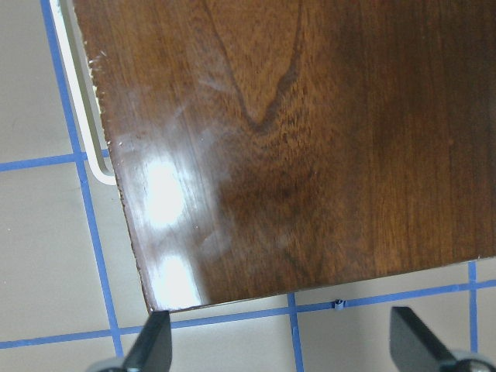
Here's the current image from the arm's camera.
wrist view, how much up or down to line the jaws with the slim handle seen at (87, 116) in inches? Tell me briefly.
3.9 inches up in the tool frame.
How far across, left or right, is the slim handle seen at (87, 116) from the jaws in inches? Tell me briefly.
Roughly 5.6 inches left for the slim handle seen at (87, 116).
What's the remaining forward stroke to the slim handle seen at (87, 116) in inches? Tell me briefly.
The slim handle seen at (87, 116) is 5.3 inches ahead.
